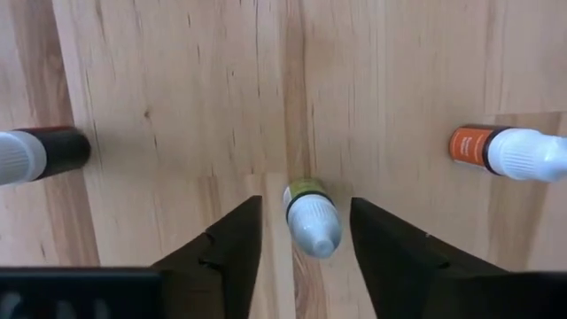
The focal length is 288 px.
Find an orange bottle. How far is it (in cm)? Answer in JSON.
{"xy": [479, 144], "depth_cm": 10.7}
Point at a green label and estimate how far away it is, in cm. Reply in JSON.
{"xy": [309, 217], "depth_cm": 9.2}
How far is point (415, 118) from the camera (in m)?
0.126
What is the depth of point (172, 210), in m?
0.128
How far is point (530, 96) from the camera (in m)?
0.127
